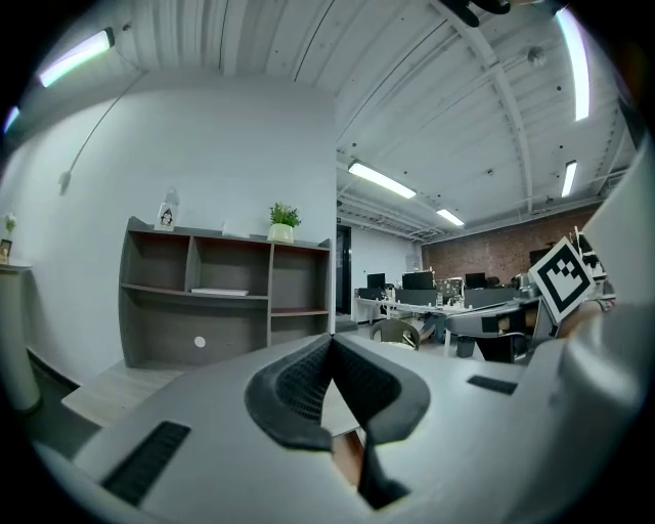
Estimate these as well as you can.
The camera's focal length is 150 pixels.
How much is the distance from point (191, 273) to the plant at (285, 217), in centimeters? 41.2
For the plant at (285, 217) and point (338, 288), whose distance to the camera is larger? point (338, 288)
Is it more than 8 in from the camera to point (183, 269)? Yes.
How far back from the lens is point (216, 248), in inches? 22.1
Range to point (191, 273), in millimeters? 450
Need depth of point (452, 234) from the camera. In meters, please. 3.677
